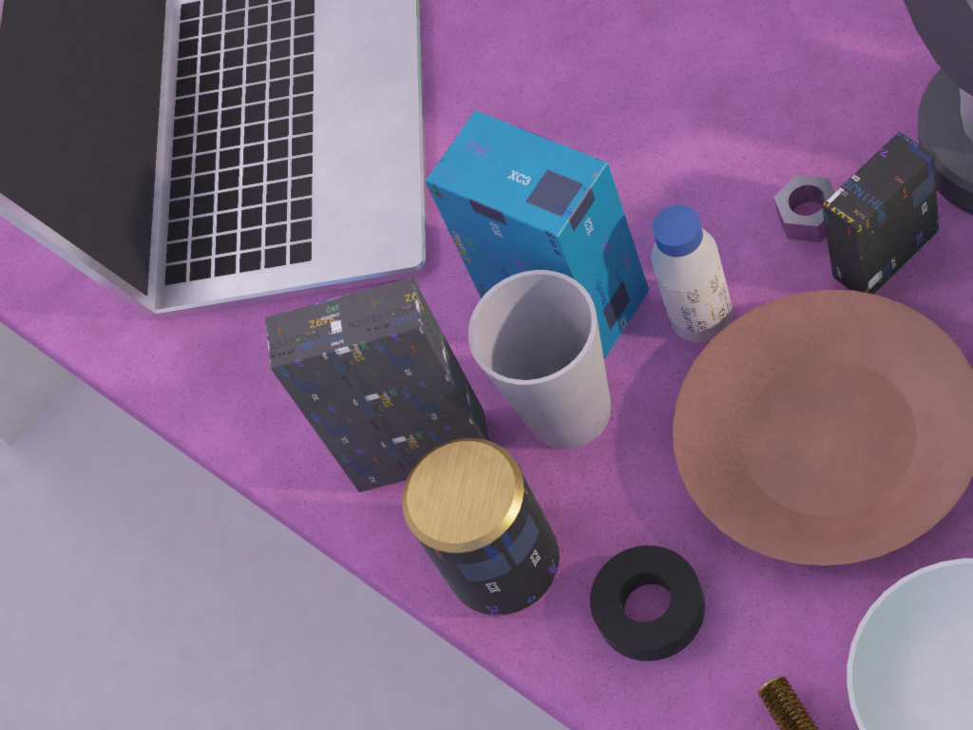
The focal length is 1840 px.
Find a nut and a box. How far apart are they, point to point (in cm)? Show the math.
Nut: pixel (798, 196), depth ≈ 124.2 cm
Box: pixel (374, 380), depth ≈ 110.7 cm
Difference in the image plane ≈ 30.3 cm
Depth difference = 124.2 − 110.7 = 13.5 cm
Straight-line distance = √(difference in the image plane² + depth difference²) = √(30.3² + 13.5²) = 33.2 cm
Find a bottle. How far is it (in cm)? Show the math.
Position in the image: (690, 275)
Opposite edges: (658, 282), (720, 265)
Apparent size = √((720 − 658)² + (282 − 265)²) = 64 px
Actual size ≈ 4.0 cm
Depth = focal length × actual size / apparent size = 1840 × 4.0 / 64 = 115.0 cm
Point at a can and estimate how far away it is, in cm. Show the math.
Position in the image: (481, 526)
Opposite edges: (432, 560), (532, 493)
Apparent size = √((532 − 432)² + (560 − 493)²) = 120 px
Actual size ≈ 7.1 cm
Depth = focal length × actual size / apparent size = 1840 × 7.1 / 120 = 108.9 cm
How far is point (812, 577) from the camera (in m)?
1.12
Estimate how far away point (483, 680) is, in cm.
211.1
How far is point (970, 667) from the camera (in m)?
1.07
